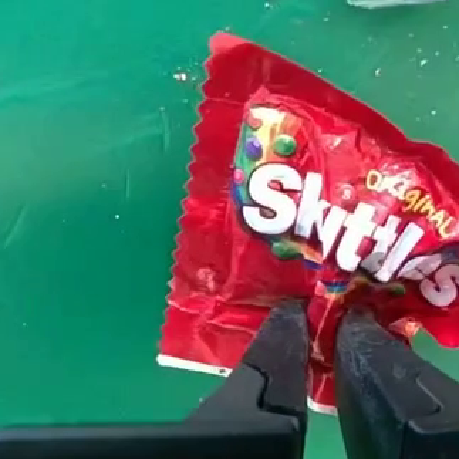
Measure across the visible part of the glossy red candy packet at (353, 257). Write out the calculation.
Physical span ≈ 5.9 cm
Edges: (311, 404), (392, 125)
Apparent span = √((392 − 311)² + (404 − 125)²) = 291 px
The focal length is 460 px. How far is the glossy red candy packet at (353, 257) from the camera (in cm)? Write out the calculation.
Distance from the camera = focal length × physical span ÷ apparent span = 460 × 5.9 ÷ 291 = 9.3 cm
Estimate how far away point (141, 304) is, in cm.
10.4
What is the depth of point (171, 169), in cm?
9.6
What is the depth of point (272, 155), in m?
0.085
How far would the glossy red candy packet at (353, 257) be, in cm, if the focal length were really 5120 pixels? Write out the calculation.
Distance from the camera = focal length × physical span ÷ apparent span = 5120 × 5.9 ÷ 291 = 103.8 cm
